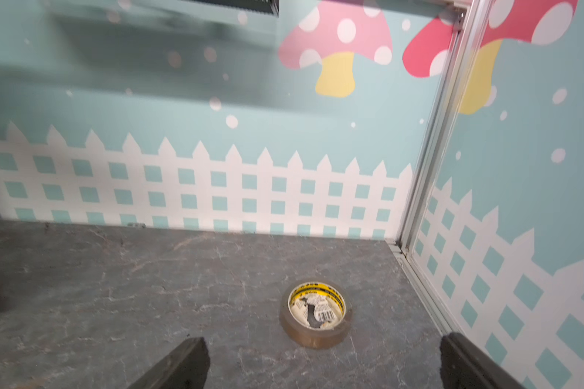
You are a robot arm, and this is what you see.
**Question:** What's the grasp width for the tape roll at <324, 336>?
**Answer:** Roughly 9.9 centimetres.

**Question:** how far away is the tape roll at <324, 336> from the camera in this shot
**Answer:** Roughly 30.8 centimetres.

